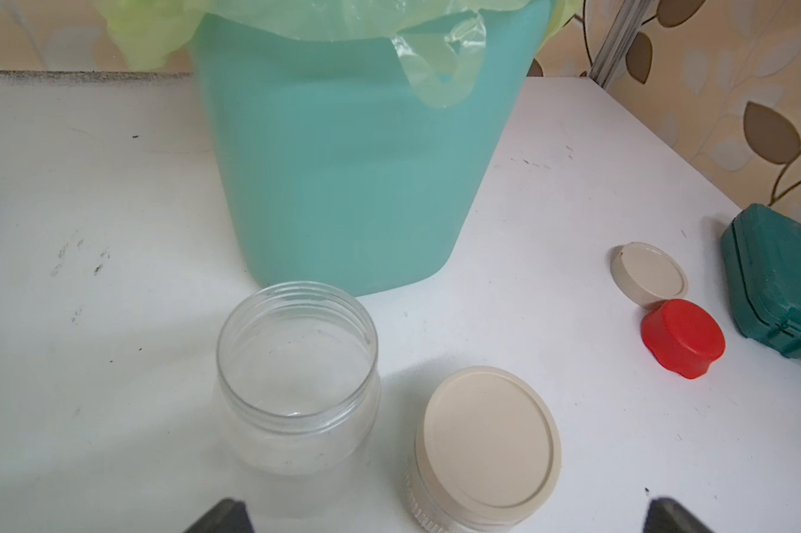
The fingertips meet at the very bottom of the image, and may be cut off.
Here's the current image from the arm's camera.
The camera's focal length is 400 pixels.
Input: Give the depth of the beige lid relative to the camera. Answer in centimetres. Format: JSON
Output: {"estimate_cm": 21.7}
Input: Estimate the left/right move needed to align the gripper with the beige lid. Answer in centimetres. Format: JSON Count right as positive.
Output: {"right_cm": 2.2}
